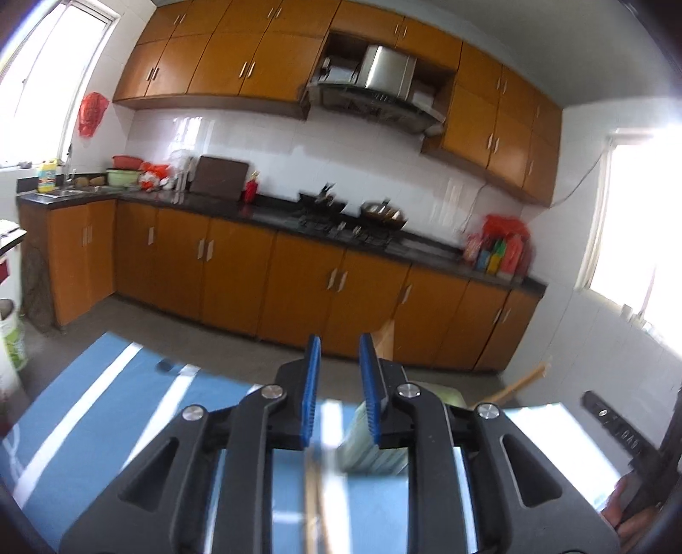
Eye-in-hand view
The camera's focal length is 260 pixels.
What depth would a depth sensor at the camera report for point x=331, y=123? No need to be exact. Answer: I'd estimate 1.7 m.
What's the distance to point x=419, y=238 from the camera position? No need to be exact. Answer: The depth is 2.0 m.
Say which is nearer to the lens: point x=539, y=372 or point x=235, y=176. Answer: That would be point x=539, y=372.
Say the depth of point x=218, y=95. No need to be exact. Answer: I'd estimate 1.2 m.
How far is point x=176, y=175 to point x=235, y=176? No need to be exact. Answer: Roughly 0.5 m in a straight line.
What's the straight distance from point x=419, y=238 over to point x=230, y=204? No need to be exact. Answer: Around 1.4 m.
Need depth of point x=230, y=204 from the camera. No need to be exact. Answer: 1.6 m.
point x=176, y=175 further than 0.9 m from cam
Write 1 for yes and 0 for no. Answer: 1
